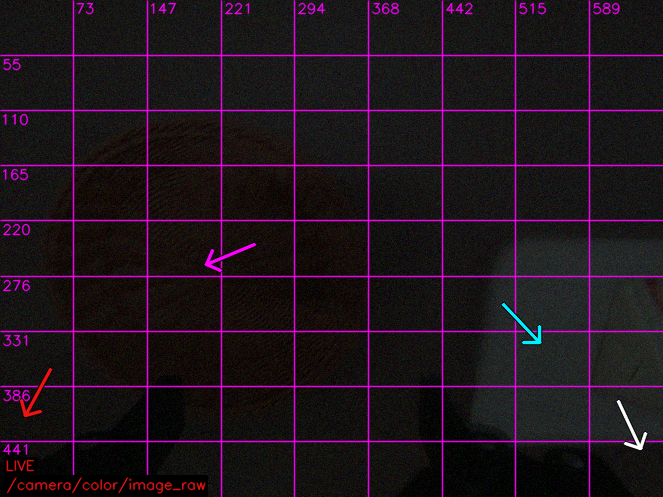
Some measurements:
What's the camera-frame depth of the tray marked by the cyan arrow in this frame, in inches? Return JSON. {"result_in": 18.4}
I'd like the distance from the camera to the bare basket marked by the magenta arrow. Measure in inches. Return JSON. {"result_in": 15.9}
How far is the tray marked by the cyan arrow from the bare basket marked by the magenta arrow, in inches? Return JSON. {"result_in": 15.2}
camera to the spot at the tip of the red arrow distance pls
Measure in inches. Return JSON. {"result_in": 18.1}
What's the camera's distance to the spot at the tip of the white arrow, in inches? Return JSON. {"result_in": 20.8}
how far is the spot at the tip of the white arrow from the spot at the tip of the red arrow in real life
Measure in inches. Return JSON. {"result_in": 30.1}
